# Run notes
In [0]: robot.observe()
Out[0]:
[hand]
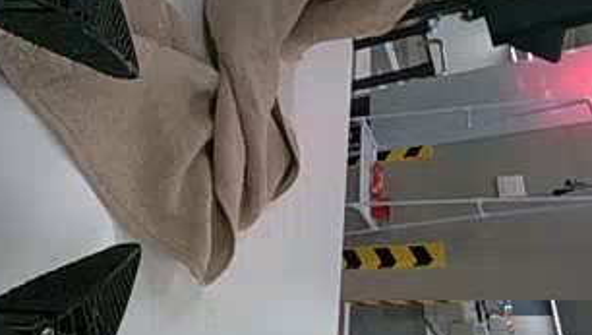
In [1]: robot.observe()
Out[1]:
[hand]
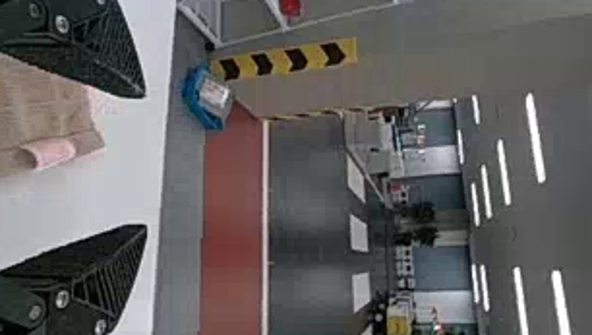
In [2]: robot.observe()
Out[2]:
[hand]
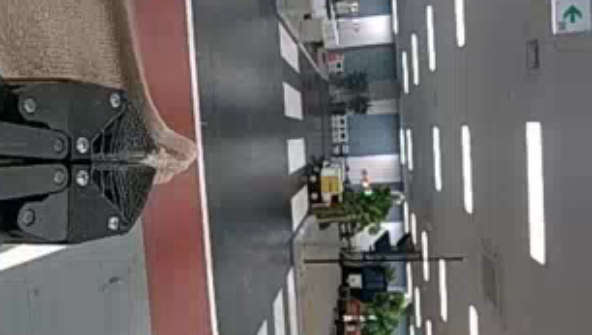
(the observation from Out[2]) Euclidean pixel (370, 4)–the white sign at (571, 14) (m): 10.14
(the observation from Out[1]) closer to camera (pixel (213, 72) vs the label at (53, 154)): label at (53, 154)
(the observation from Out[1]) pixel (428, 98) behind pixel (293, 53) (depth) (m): 0.44
